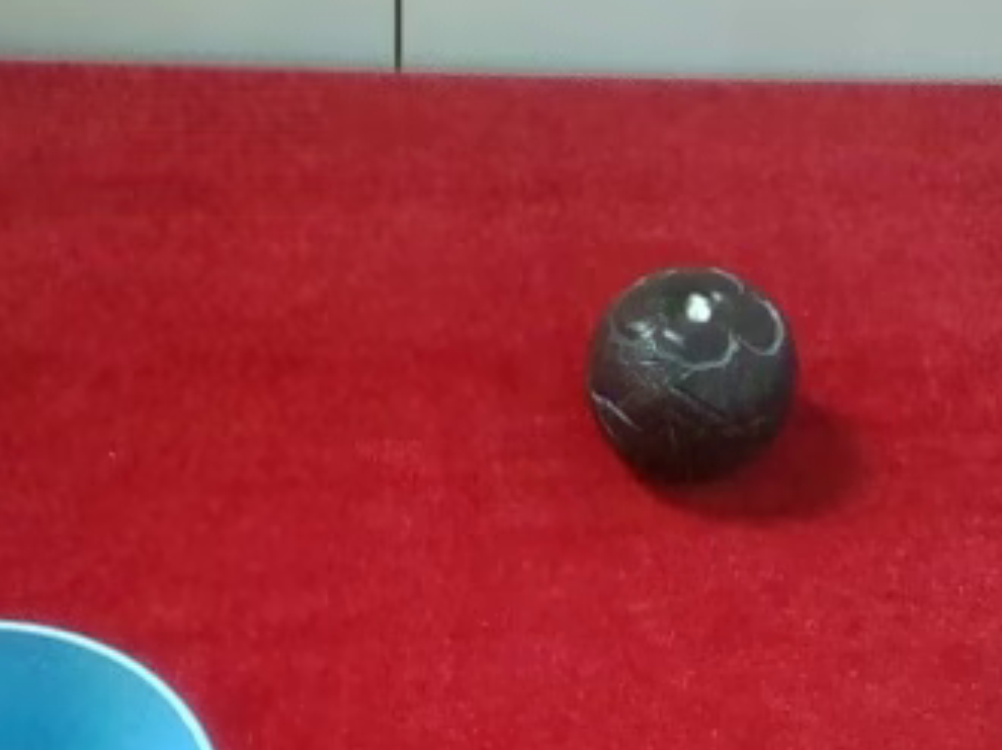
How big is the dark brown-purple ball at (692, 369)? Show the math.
Real size ≈ 5.7 cm
Edge pixels: (692, 268), (692, 478)
Apparent size = 478 - 268 = 210 px
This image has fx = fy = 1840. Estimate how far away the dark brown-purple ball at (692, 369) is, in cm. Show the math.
Distance from the camera = focal length · real size / apparent size = 1840 · 5.7 / 210 = 49.9 cm
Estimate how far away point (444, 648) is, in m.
0.488
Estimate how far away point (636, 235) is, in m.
0.611
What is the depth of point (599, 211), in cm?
61.8
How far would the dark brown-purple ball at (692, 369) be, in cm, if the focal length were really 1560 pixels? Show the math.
Distance from the camera = focal length · real size / apparent size = 1560 · 5.7 / 210 = 42.3 cm
